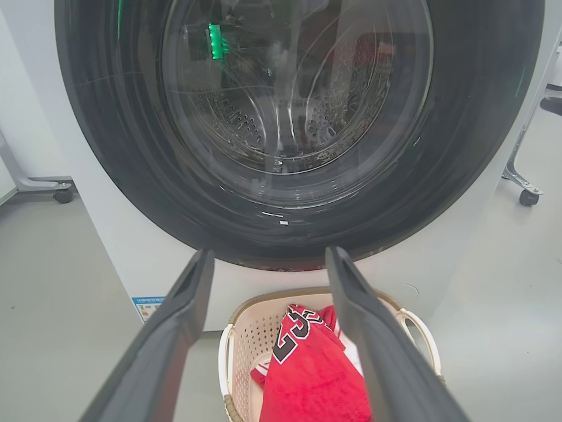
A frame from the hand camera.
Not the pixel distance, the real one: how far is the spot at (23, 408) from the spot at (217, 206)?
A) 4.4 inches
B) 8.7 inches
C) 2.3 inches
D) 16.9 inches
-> D) 16.9 inches
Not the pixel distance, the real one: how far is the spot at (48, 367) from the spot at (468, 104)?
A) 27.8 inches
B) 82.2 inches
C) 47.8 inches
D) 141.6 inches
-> A) 27.8 inches
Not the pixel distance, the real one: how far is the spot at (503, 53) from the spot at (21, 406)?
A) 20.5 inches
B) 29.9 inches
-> B) 29.9 inches
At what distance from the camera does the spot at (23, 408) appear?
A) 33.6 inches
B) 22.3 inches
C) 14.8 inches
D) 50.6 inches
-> C) 14.8 inches
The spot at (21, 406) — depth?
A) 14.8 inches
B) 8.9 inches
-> A) 14.8 inches
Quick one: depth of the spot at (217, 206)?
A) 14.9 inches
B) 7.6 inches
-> A) 14.9 inches
